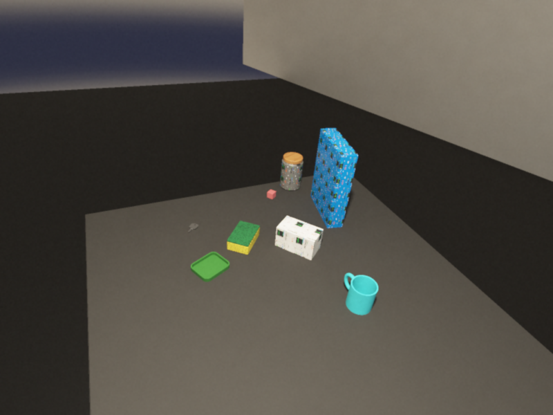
- Need depth of the sponge @ x=243, y=237 from the camera. Give it in mm.
- Roughly 1129 mm.
- What's the z-distance of the box @ x=332, y=176 from the camera, in mm?
- Roughly 1173 mm.
- the surface at x=308, y=257 further than 500 mm from cam
Yes or no?
- Yes.
- Tell me the distance between the camera and the mug @ x=359, y=299. Give it in mm.
- Roughly 935 mm.
- which one is more distant the surface at x=46, y=401 or the surface at x=227, y=265
- The surface at x=46, y=401.
